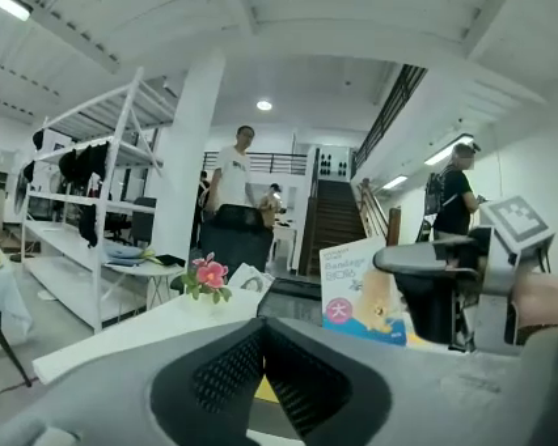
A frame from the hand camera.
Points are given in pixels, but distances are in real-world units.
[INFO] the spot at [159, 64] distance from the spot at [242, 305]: 256.5 centimetres
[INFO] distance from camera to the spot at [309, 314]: 40.6 centimetres
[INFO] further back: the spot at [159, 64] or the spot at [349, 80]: the spot at [349, 80]
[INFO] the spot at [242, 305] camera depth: 55.2 centimetres
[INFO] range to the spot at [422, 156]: 348.9 centimetres
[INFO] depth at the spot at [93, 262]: 95.8 centimetres
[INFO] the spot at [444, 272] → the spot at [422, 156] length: 455.1 centimetres
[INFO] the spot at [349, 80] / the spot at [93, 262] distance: 700.2 centimetres
